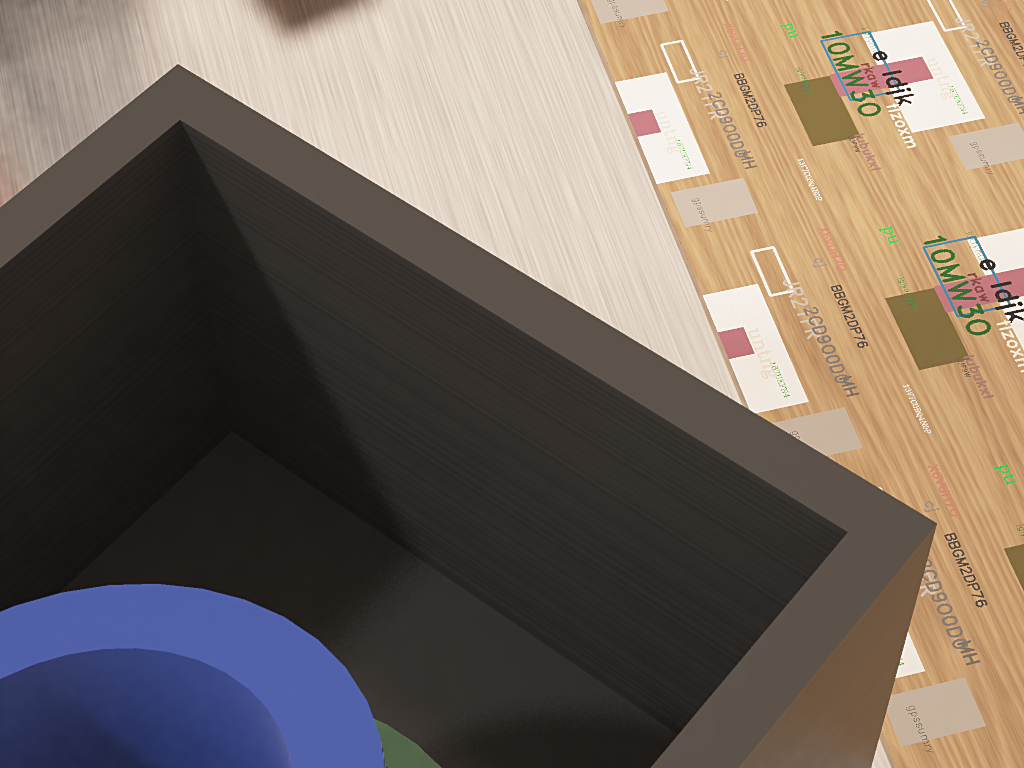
real distance the point at (685, 602) to the point at (642, 540)	1.8 cm.
the point at (885, 170) vs the point at (245, 130) nearer	The point at (245, 130).
deeper object, the point at (258, 36) vs the point at (642, 540)	The point at (258, 36).
the point at (792, 117) behind the point at (921, 681) (depth)	32.2 cm.
sensor-to-point at (685, 602) distance	49.4 cm.
the point at (245, 130)–the point at (921, 681) distance	114.0 cm.
est. distance the point at (792, 117) to the point at (258, 36)	123.5 cm.
